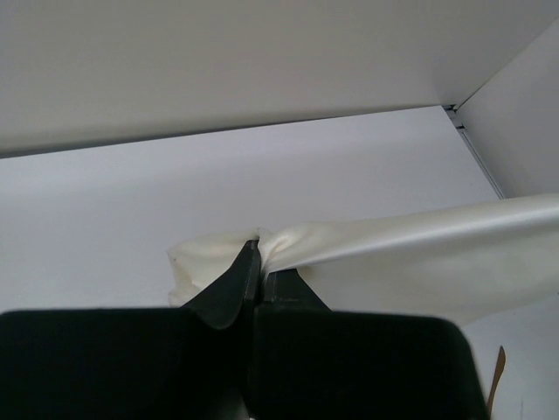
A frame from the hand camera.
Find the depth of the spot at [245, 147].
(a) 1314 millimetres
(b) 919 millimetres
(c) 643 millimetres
c
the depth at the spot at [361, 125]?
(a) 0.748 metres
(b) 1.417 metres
a
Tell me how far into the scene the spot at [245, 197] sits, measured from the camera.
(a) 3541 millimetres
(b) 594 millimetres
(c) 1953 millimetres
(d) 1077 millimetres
b
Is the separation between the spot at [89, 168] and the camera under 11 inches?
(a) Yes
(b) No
b
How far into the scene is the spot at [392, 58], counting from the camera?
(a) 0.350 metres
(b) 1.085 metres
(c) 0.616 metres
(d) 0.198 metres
c
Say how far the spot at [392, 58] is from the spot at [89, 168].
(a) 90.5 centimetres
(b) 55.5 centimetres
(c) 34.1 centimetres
b
